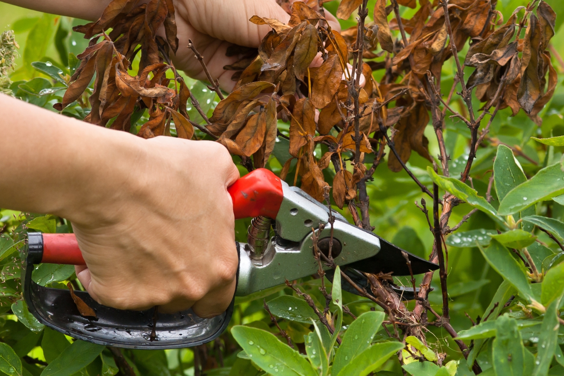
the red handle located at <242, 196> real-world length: 0.123 metres
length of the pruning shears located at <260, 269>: 0.209 metres
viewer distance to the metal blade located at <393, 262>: 0.454 metres
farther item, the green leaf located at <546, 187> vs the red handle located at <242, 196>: the red handle
